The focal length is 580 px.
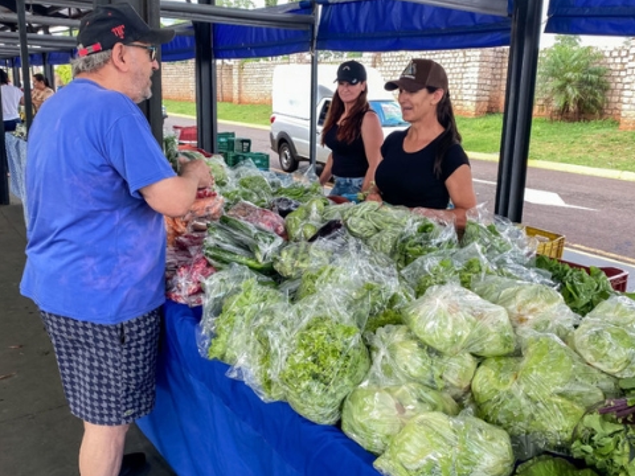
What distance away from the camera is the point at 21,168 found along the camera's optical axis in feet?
25.5

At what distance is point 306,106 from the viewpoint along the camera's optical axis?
12.1m

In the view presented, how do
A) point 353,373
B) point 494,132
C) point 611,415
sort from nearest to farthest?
point 611,415
point 353,373
point 494,132

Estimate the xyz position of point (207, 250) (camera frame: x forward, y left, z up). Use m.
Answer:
(2.33, 0.44, -0.05)

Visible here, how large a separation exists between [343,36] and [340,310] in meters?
4.44

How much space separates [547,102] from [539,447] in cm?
1937

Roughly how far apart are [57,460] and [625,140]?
53.5 feet

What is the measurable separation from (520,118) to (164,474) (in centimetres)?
350

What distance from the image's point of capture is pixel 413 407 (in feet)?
4.75

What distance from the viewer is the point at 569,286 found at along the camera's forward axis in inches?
80.9

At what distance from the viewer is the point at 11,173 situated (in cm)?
912

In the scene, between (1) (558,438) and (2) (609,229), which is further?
(2) (609,229)

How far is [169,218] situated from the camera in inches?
113

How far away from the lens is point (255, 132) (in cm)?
2097

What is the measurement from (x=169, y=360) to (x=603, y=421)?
66.4 inches

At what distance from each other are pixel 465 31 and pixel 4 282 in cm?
456

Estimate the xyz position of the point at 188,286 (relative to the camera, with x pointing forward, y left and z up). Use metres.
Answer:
(2.31, 0.51, -0.19)

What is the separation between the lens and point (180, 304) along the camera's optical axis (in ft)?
7.65

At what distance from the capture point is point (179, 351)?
89.4 inches

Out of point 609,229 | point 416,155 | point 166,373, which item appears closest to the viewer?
point 166,373

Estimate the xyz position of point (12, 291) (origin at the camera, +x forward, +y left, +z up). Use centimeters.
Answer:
(510, 266, -47)

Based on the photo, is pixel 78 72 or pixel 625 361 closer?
pixel 625 361

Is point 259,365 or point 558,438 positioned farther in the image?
point 259,365
